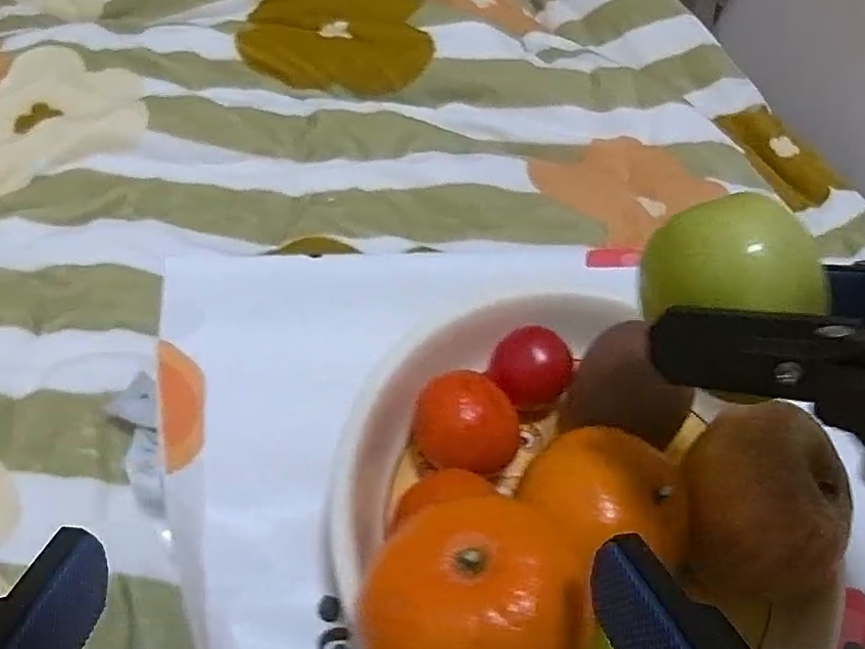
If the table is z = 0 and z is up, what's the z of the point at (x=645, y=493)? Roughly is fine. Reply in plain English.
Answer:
It's 6 centimetres up.
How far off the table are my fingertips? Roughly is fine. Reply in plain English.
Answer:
I'd estimate 8 centimetres.
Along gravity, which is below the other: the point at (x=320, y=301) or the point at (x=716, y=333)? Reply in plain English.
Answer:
The point at (x=320, y=301) is lower.
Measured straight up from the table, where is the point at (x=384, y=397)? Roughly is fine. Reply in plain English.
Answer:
It's 3 centimetres up.
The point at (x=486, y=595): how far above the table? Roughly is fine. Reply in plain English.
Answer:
It's 7 centimetres up.
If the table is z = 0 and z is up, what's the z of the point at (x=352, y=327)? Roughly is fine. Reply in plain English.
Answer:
Its height is 0 centimetres.
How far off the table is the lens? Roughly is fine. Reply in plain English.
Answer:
The camera is at 20 centimetres.
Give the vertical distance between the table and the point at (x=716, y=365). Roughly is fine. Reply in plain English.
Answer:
It's 12 centimetres up.
